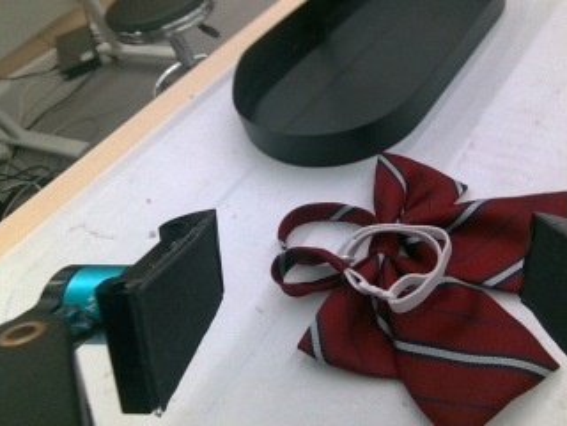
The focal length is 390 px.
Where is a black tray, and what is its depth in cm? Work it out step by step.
Pixel: (344, 75)
Opposite edges: (234, 82), (449, 82)
Size in pixels = 449 - 234 = 215 px
True size ≈ 16.4 cm
Depth = focal length × true size / size in pixels = 390 × 16.4 / 215 = 29.7 cm
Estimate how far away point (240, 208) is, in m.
0.260
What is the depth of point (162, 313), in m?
0.070
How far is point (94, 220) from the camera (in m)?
0.279
